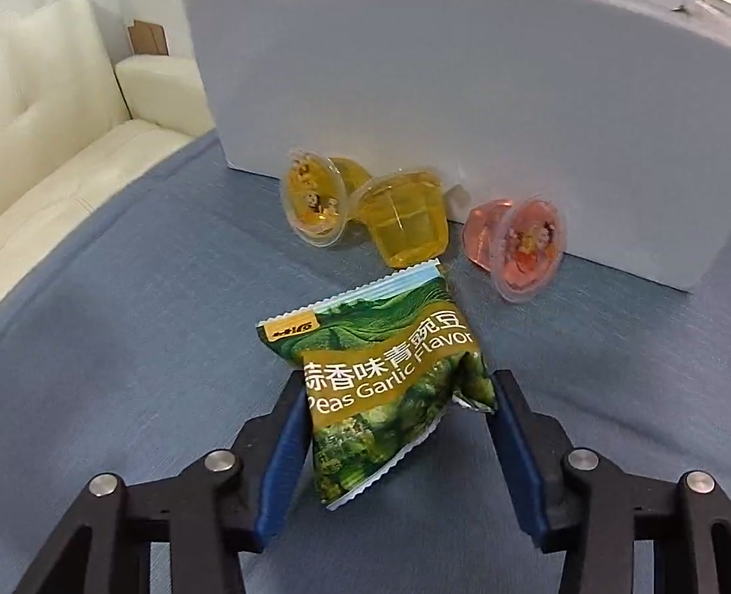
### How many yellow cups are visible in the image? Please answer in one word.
Two

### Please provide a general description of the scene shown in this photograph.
A black gripper with two jaws is positioned around a small, mostly green snack packet above a blue-grey surface. Behind it, small translucent cups in yellow and pink lie beside a large white object. A cream-coloured padded seat is visible at the upper left.

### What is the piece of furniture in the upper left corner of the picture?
A cream-coloured sofa or padded seat

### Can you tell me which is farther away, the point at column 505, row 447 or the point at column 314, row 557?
the point at column 314, row 557

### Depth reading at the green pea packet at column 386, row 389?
roughly 4.3 inches

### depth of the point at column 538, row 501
roughly 2.7 inches

